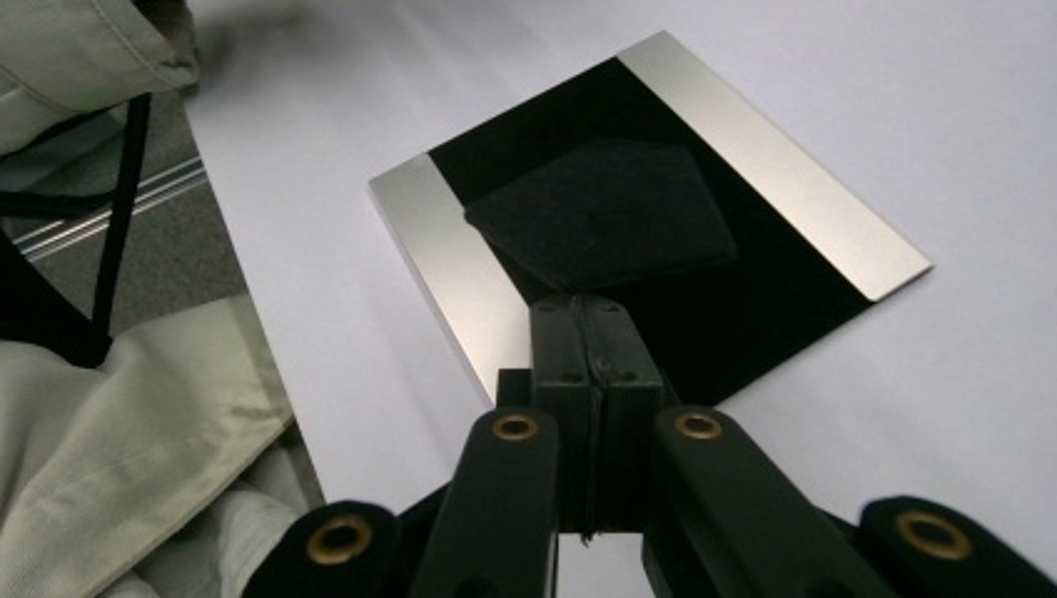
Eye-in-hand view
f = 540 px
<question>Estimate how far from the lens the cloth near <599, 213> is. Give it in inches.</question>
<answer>8.7</answer>
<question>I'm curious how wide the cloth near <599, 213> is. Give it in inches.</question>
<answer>3.6</answer>
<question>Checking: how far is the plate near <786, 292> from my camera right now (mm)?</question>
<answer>198</answer>
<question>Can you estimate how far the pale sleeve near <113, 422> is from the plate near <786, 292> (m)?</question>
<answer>0.271</answer>
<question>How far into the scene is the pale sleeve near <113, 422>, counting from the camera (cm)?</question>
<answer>22.0</answer>
